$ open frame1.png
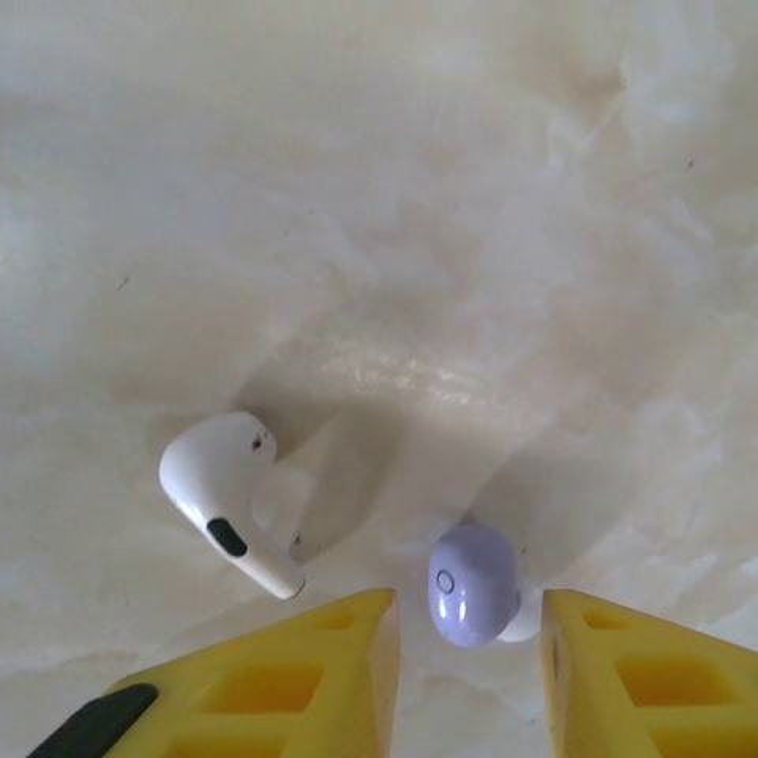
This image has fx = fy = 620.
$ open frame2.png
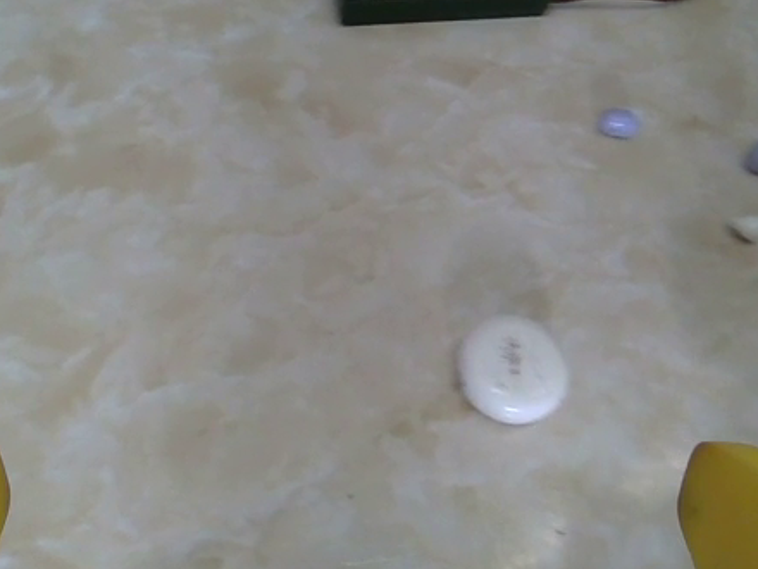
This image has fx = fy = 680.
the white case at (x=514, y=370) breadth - 4.8 centimetres
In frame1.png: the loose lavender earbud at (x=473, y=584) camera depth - 10.5 centimetres
